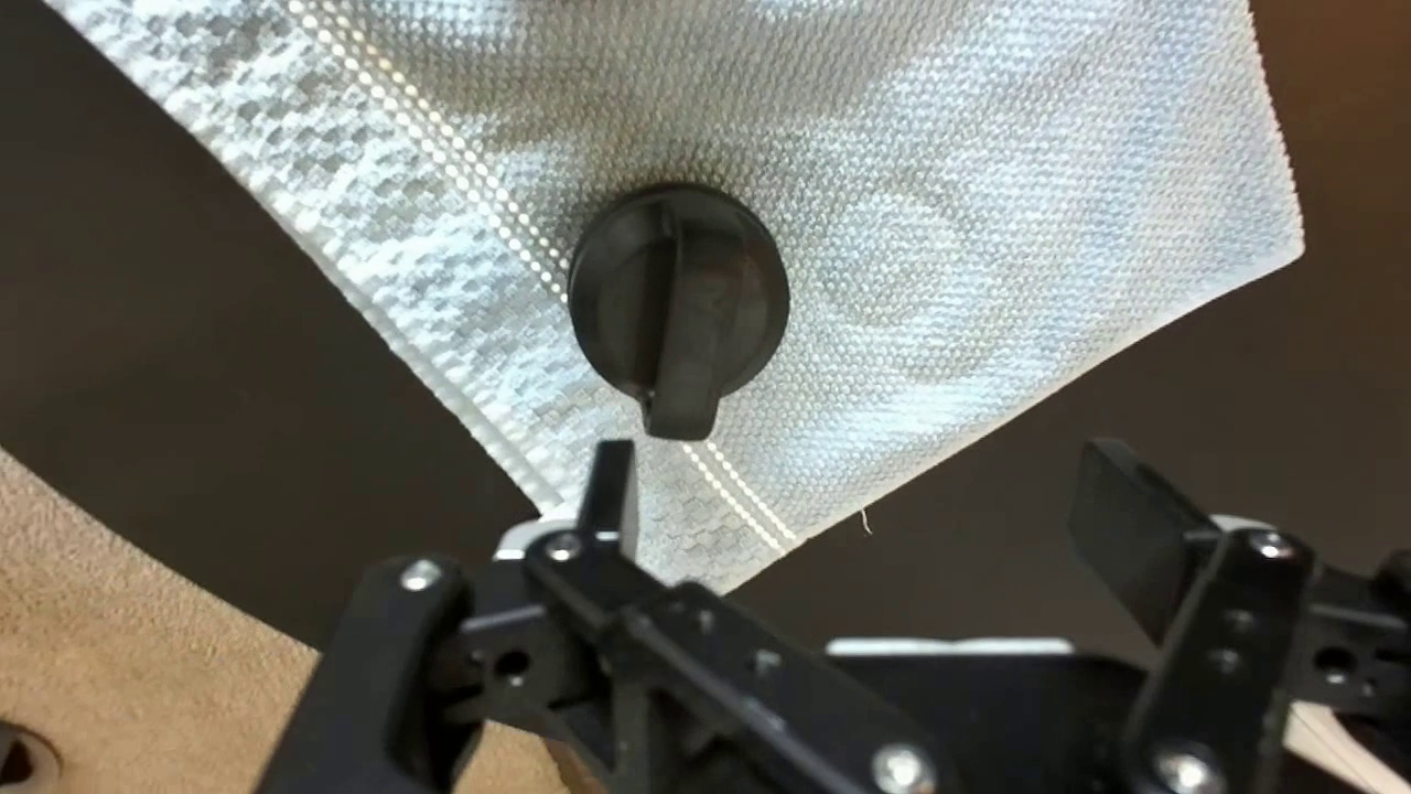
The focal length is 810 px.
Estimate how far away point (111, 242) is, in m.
0.29
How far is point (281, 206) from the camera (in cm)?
28.9
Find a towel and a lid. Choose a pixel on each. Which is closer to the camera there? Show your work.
Towel: pixel (937, 298), depth ≈ 33.4 cm
Lid: pixel (728, 298), depth ≈ 25.7 cm
Comparison: 25.7 < 33.4
Answer: lid
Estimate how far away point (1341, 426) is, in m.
0.40
